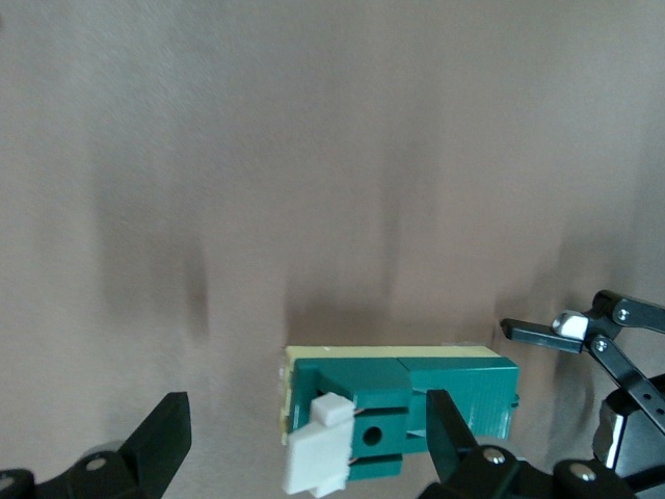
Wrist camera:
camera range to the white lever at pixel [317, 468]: 6 inches
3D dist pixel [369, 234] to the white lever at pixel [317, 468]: 4 inches
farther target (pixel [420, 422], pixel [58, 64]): pixel [420, 422]
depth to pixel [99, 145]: 6 inches
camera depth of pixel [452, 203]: 9 inches
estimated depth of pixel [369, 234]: 8 inches
